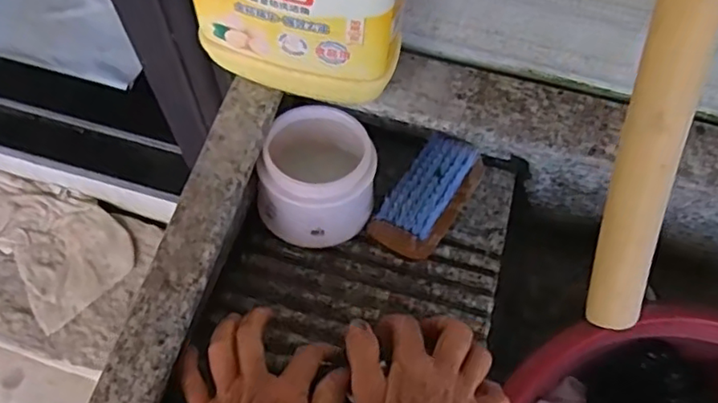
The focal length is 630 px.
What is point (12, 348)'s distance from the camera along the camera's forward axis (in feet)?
3.508

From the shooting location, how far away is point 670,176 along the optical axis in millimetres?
240

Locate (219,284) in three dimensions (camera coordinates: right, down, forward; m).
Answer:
(-0.112, 0.067, 0.507)

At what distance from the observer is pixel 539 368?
493 mm

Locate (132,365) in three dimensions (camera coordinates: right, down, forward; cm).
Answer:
(-14.3, 10.4, 39.7)

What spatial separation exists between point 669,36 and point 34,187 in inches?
45.66

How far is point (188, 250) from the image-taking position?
1.422 ft

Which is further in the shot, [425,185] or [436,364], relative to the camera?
[425,185]

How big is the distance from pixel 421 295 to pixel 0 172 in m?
0.966

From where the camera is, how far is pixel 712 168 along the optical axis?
1.549ft

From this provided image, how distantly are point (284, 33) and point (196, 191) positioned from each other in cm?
12.9

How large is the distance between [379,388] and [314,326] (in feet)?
0.366

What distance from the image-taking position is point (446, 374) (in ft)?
1.383

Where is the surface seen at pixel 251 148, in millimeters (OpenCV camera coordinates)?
(-81, -40, 473)

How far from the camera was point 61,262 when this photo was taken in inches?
43.11

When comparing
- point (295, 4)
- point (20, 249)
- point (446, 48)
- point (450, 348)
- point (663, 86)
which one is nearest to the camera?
point (663, 86)

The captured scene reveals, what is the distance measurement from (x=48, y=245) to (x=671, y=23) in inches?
43.98

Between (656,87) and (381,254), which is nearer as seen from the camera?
(656,87)

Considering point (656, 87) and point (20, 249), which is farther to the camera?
point (20, 249)

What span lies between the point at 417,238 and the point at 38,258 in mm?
843

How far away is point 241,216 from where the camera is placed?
533mm

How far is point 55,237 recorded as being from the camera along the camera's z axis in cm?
111.2

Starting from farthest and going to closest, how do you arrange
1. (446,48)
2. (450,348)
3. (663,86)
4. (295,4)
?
(446,48), (450,348), (295,4), (663,86)
